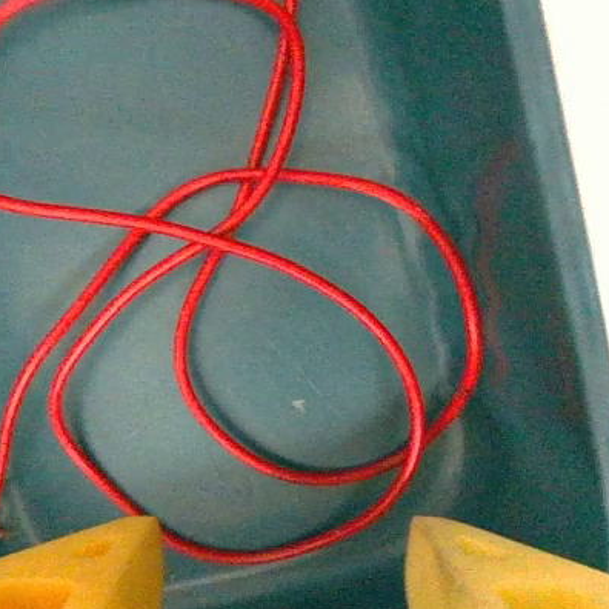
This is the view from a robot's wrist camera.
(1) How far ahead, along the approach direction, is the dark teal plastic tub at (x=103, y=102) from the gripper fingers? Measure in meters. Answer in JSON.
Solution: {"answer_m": 0.095}
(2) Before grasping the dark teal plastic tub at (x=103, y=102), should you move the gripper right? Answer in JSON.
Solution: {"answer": false}
